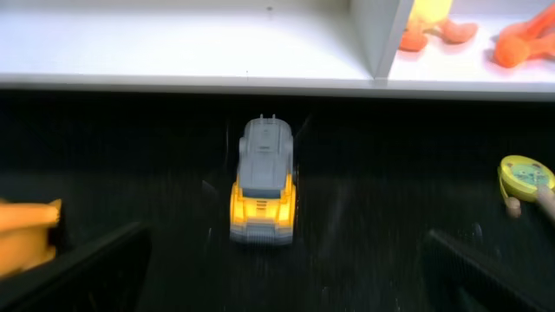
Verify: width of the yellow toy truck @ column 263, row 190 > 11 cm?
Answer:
nope
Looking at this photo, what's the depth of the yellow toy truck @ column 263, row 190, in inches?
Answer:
approx. 9.2 in
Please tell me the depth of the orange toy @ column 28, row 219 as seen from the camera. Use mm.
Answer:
approx. 214 mm
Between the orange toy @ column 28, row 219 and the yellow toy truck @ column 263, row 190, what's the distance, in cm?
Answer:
approx. 18.2 cm
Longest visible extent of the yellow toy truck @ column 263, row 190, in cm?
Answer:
approx. 11.9 cm
